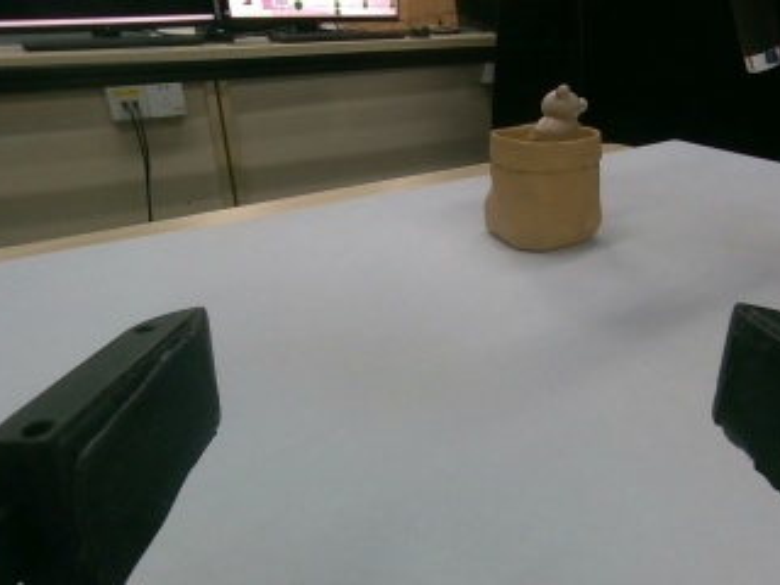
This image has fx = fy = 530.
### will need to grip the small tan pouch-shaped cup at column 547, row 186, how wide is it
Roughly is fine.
73 millimetres, roughly.

